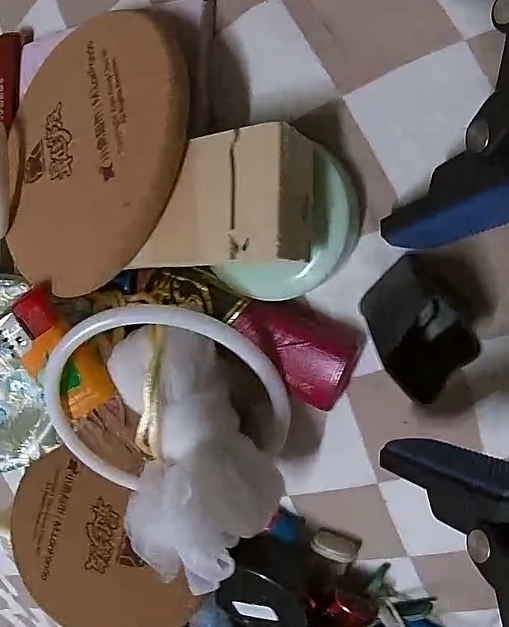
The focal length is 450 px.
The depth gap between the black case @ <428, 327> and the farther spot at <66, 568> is 6 centimeters.
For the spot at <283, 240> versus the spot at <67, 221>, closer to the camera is the spot at <283, 240>.
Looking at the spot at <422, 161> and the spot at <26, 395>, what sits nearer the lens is the spot at <422, 161>.
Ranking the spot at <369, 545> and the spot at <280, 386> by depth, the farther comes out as the spot at <369, 545>.
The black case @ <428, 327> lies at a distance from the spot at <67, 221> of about 11 centimeters.
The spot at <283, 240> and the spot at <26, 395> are 12 centimeters apart.
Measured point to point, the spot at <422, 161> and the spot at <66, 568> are 19 centimeters apart.
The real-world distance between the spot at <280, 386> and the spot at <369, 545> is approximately 8 centimeters.
